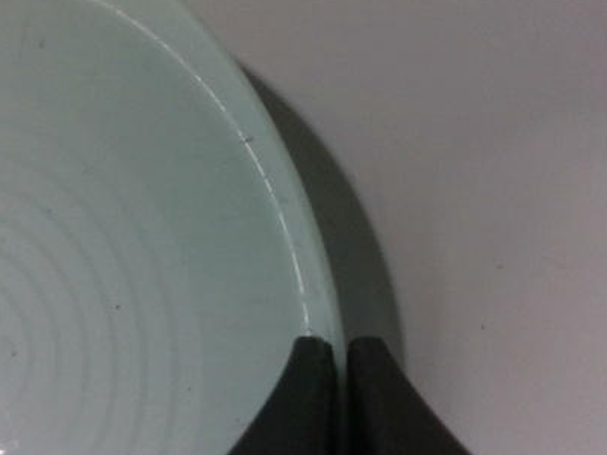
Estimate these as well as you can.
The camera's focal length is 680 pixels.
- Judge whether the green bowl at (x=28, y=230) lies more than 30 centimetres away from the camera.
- no
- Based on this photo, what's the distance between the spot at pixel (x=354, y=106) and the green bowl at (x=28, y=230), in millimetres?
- 89 millimetres
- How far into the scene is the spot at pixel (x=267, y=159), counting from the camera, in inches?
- 5.5 inches
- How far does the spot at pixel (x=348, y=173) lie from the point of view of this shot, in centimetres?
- 18.5 centimetres
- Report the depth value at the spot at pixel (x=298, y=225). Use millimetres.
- 152 millimetres
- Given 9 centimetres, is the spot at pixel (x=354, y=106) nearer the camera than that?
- no
